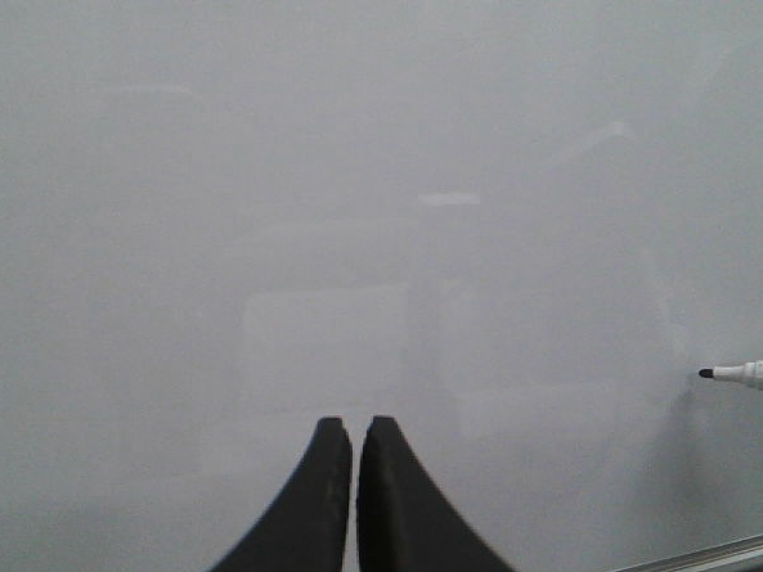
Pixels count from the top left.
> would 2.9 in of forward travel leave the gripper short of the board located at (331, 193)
yes
